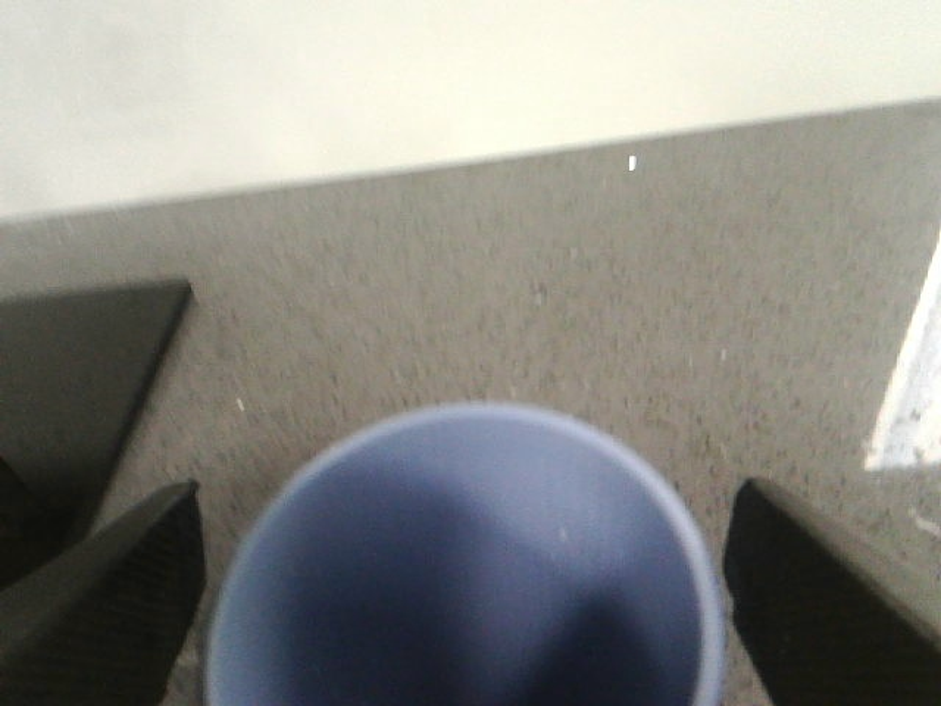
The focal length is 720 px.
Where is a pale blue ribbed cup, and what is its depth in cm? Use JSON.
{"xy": [472, 555], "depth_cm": 15.1}
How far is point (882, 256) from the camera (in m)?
0.349
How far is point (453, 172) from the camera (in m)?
0.459
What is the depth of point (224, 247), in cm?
42.2
